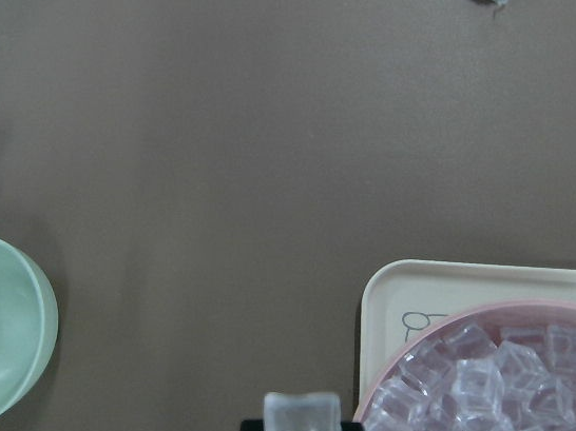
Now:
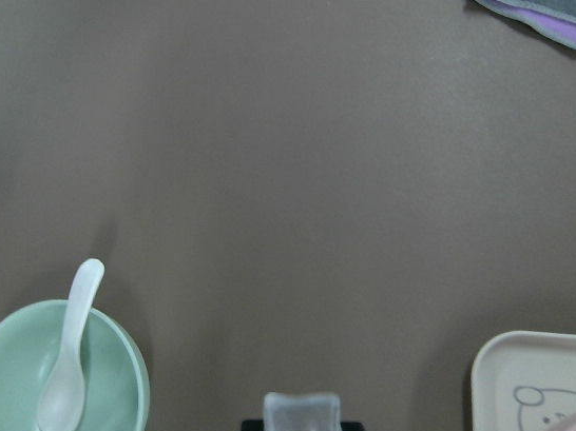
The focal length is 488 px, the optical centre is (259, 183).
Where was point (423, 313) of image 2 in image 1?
[324, 246]
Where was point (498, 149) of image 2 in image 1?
[402, 91]
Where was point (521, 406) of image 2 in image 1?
[408, 330]
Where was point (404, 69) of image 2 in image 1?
[318, 14]
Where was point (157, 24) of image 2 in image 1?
out of view
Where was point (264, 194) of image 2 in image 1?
[180, 136]
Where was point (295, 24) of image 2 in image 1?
out of view
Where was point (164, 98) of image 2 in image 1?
[88, 44]
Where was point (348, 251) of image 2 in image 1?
[257, 189]
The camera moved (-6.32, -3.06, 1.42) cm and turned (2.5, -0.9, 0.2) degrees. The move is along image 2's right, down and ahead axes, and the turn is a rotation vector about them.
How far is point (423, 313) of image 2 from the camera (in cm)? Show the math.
In image 1: (324, 246)
Lens distortion: small
With the camera's turn undone = (324, 246) rotated by (-2.5, 0.9, -0.2) degrees = (333, 268)
Disparity in x = 333 - 423 = -90 px
Pixels from centre = 333 - 259 = 74 px
Depth = (focal length * move right - pixels from centre * move ahead) / disparity = (488 * (-6.32) - 74 * 1.42) / (-90) = (-3084.16 - 105.08) / (-90) = -3189.24 / (-90) = 35.4 cm
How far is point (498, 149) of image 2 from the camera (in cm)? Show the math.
In image 1: (402, 91)
Lens distortion: small
With the camera's turn undone = (402, 91) rotated by (-2.5, 0.9, -0.2) degrees = (409, 112)
Disparity in x = 409 - 498 = -89 px
Pixels from centre = 409 - 259 = 150 px
Depth = (focal length * move right - pixels from centre * move ahead) / disparity = (488 * (-6.32) - 150 * 1.42) / (-89) = (-3084.16 - 213) / (-89) = -3297.16 / (-89) = 37.0 cm
